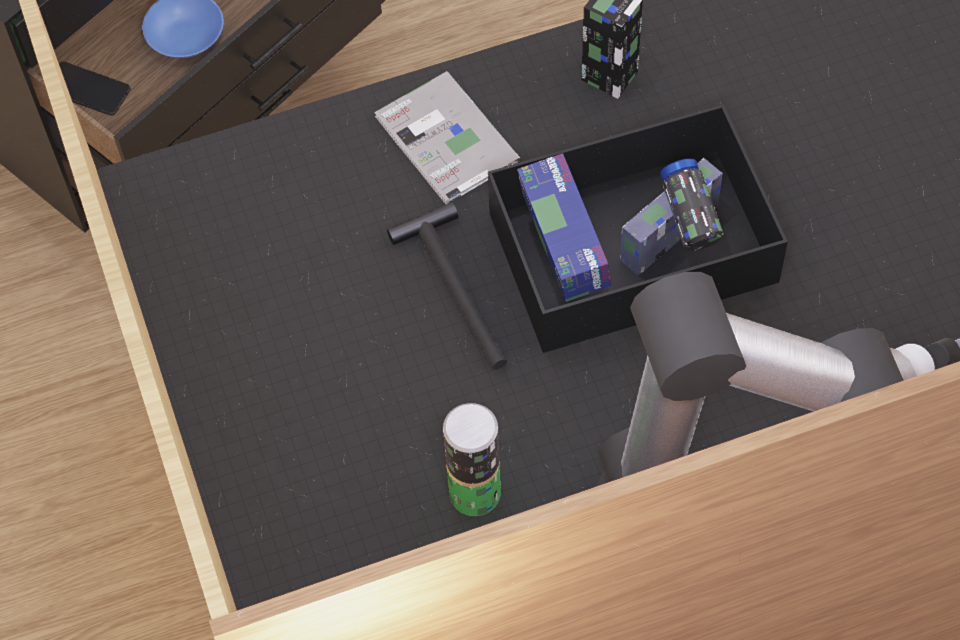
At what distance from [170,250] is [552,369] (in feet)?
2.059

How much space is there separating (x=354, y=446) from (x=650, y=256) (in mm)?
536

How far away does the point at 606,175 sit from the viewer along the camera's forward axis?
3097 millimetres

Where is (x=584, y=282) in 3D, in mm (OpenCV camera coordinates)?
(153, -55, 2898)

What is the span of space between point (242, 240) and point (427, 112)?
0.366m

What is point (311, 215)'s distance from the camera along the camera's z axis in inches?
122.14

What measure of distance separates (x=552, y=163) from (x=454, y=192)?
0.691ft

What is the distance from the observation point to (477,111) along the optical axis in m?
3.175

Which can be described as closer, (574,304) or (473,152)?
(574,304)

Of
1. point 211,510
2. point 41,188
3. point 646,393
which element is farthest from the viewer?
point 41,188

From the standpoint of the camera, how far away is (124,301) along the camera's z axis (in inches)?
97.44

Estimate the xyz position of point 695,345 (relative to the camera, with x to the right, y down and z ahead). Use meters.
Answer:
(0.256, 0.030, 2.357)

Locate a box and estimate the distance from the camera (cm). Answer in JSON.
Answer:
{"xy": [611, 43], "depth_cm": 308.0}

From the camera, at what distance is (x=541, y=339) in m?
2.948

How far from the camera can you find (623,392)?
293.7 centimetres

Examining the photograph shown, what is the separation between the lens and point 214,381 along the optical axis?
2965mm

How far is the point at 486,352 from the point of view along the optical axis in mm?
2953

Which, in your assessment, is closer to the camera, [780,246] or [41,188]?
[780,246]
